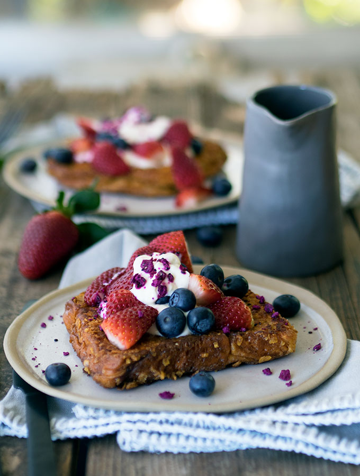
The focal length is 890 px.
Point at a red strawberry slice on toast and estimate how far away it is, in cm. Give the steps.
Position in the image: (128, 325)
Endpoints: (107, 337), (156, 310)
Span in the image = sqrt((156 - 107)**2 + (337 - 310)**2) = 56 px
Real span ~ 3.0 cm
Depth = focal length * real span / span in the image = 890 * 3.0 / 56 = 47.7 cm
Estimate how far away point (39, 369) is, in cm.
48.1
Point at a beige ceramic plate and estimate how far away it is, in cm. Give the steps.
Position in the image: (228, 380)
Endpoints: (9, 359), (342, 356)
Span in the image = sqrt((342 - 9)**2 + (359 - 356)**2) = 333 px
Real span ~ 18.1 cm
Depth = focal length * real span / span in the image = 890 * 18.1 / 333 = 48.4 cm
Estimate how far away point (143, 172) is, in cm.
72.8
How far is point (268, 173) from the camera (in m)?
0.585
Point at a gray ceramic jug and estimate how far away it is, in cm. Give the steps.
Position in the image: (290, 182)
Endpoints: (289, 274), (292, 85)
Span in the image = sqrt((292 - 289)**2 + (274 - 85)**2) = 189 px
Real span ~ 12.5 cm
Depth = focal length * real span / span in the image = 890 * 12.5 / 189 = 58.9 cm
